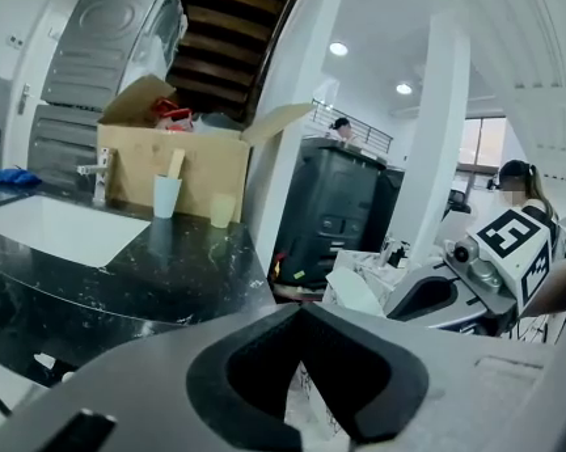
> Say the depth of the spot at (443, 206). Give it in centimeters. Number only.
101.5
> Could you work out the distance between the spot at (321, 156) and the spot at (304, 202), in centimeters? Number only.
29.1
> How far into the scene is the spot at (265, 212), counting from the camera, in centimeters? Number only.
96.2
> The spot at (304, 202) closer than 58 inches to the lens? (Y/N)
Y
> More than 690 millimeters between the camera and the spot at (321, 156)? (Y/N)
Y
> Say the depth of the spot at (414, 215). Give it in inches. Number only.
41.4
